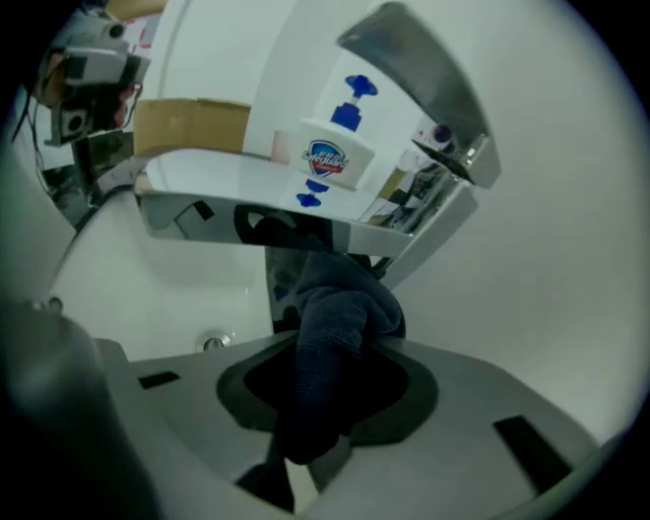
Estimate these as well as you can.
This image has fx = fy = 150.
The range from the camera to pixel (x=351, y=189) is 167 mm.
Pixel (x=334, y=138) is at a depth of 127 mm.
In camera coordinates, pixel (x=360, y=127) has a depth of 133 mm.
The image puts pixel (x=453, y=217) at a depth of 66 mm.
